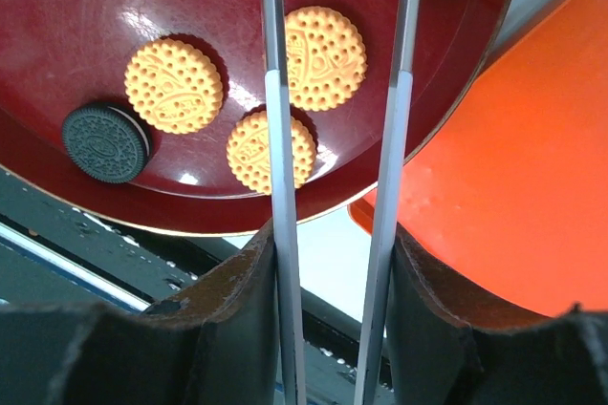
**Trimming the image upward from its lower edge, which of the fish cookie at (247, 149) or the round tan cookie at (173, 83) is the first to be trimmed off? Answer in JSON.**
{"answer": "the fish cookie"}

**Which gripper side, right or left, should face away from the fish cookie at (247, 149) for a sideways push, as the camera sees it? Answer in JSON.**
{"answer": "right"}

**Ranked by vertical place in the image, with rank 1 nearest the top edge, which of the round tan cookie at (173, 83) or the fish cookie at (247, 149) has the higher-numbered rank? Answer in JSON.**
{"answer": "the fish cookie"}

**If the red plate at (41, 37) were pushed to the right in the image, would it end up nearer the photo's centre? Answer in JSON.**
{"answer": "yes"}

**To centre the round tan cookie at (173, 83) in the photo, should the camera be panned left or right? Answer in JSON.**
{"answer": "left"}

